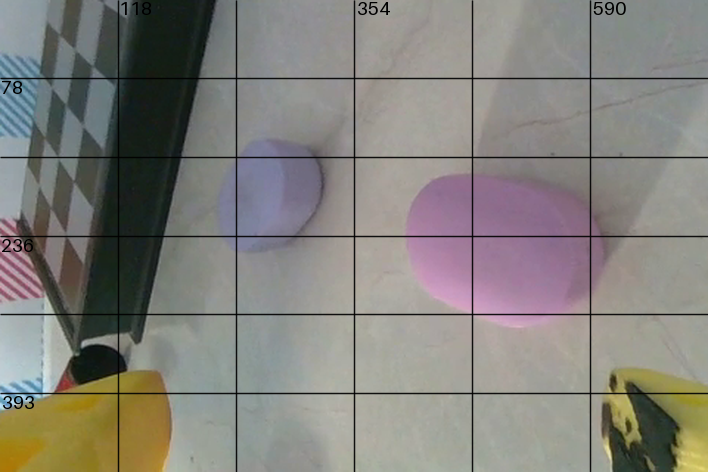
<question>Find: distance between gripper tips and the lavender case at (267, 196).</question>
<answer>162 mm</answer>
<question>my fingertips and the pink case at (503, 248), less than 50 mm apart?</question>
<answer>no</answer>
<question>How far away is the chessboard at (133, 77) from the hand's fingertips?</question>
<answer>287 mm</answer>
